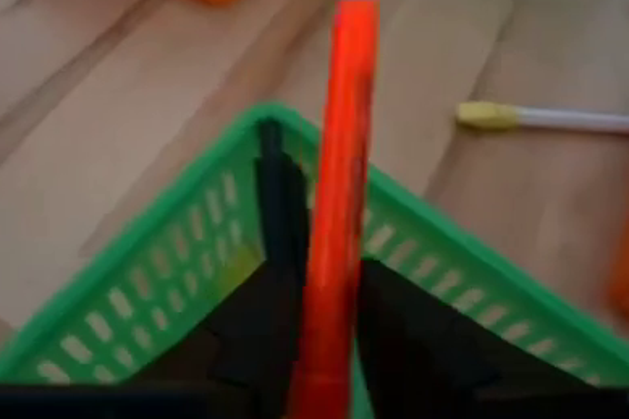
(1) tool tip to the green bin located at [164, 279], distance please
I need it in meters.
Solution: Roughly 0.053 meters.
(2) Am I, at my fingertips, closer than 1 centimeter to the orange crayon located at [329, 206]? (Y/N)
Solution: N
